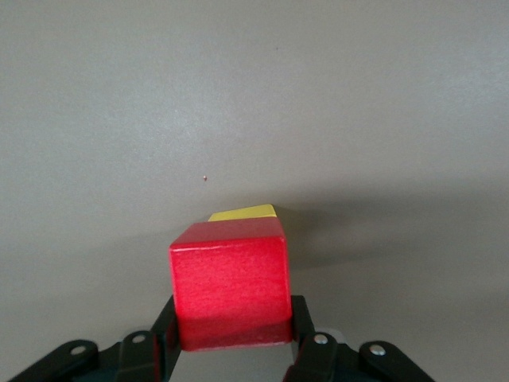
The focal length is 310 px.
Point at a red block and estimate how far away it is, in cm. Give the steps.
Position in the image: (231, 278)
Edges: (173, 288), (288, 279)
Span in pixels = sqrt((288 - 173)**2 + (288 - 279)**2) = 115 px
Actual span ~ 5.0 cm
Distance from the camera = focal length * actual span / span in pixels = 310 * 5.0 / 115 = 13.5 cm
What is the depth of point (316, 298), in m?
0.26
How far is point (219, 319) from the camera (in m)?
0.14
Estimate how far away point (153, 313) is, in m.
0.26
